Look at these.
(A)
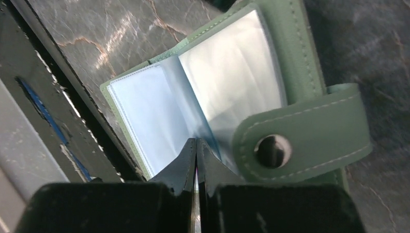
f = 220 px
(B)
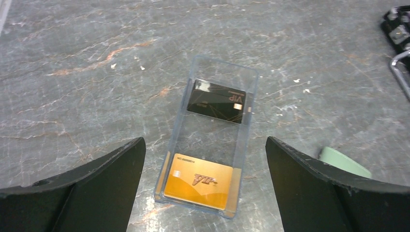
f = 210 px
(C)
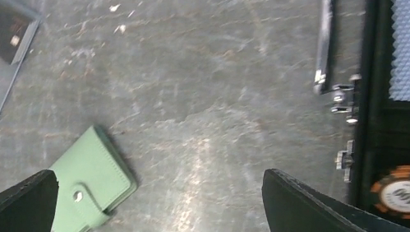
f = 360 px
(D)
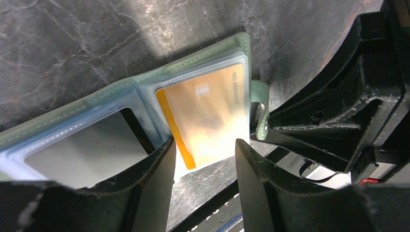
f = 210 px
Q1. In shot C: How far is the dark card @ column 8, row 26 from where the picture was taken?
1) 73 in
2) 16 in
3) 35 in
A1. 2

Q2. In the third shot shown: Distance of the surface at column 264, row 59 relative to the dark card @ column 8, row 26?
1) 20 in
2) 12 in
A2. 2

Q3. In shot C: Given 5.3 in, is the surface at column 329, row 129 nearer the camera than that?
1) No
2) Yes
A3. 1

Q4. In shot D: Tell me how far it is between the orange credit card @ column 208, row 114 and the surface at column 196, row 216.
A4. 7 in.

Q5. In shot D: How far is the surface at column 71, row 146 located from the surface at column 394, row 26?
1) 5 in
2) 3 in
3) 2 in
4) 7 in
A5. 4

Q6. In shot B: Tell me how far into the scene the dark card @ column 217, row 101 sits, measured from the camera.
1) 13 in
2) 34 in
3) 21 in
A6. 1

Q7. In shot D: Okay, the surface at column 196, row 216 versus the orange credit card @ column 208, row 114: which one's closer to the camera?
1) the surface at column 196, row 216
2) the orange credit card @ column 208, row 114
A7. 2

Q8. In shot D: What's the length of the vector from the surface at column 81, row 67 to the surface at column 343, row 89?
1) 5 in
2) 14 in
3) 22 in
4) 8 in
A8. 1

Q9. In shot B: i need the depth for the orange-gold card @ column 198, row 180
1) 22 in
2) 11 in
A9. 2

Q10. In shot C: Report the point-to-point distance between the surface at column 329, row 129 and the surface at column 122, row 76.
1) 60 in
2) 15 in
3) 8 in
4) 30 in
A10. 3

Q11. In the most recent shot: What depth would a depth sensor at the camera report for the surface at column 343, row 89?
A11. 4 in.

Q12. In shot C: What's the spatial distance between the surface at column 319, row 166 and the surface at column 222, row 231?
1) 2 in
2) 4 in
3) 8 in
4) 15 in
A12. 2

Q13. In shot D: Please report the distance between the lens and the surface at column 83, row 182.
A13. 5 in.

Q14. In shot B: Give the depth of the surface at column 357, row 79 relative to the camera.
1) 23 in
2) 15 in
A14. 2

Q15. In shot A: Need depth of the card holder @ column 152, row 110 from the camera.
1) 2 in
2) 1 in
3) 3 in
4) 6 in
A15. 4

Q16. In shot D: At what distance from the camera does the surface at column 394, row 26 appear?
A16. 4 in.

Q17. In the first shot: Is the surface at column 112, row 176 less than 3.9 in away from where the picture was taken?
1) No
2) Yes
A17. 1

